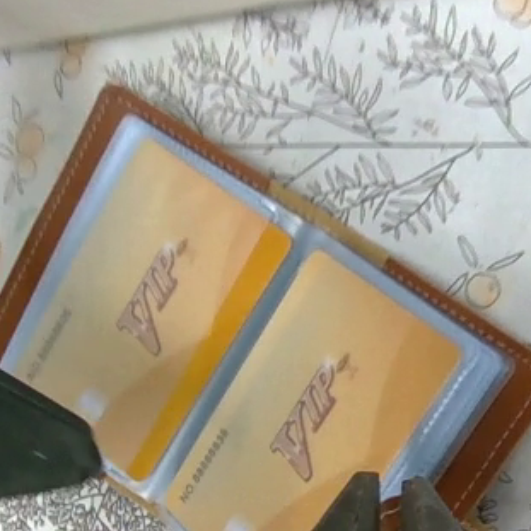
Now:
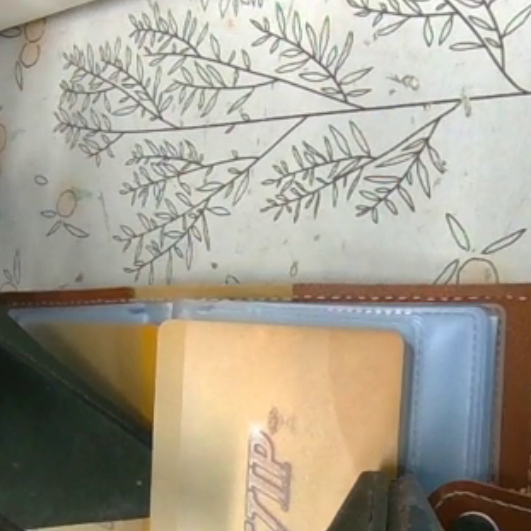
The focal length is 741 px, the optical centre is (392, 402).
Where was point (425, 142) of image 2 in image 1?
[443, 177]
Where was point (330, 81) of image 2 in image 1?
[360, 119]
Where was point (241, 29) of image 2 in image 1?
[281, 67]
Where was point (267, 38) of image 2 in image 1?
[304, 77]
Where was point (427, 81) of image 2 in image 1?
[445, 127]
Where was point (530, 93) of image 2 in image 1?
[529, 145]
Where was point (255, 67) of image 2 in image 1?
[292, 100]
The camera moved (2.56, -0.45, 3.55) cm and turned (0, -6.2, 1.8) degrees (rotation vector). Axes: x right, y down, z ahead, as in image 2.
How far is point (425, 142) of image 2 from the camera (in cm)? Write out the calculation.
Match in image 1: (443, 177)
Lens distortion: small
Corrected for the turn = (443, 177) rotated by (0, 6.2, -1.8) degrees = (517, 171)
Disparity in x = 517 - 425 = 92 px
Pixels from centre = 517 - 392 = 125 px
Depth = (focal length × move right - pixels from centre × move ahead) / disparity = (741 × 2.56 - 125 × 3.55) / 92 = (1896.96 - 443.75) / 92 = 1453.21 / 92 = 15.8 cm
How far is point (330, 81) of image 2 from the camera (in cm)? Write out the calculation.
Match in image 1: (360, 119)
Lens distortion: small
Corrected for the turn = (360, 119) rotated by (0, 6.2, -1.8) degrees = (431, 119)
Disparity in x = 431 - 330 = 101 px
Pixels from centre = 431 - 392 = 39 px
Depth = (focal length × move right - pixels from centre × move ahead) / disparity = (741 × 2.56 - 39 × 3.55) / 101 = (1896.96 - 138.45) / 101 = 1758.51 / 101 = 17.4 cm
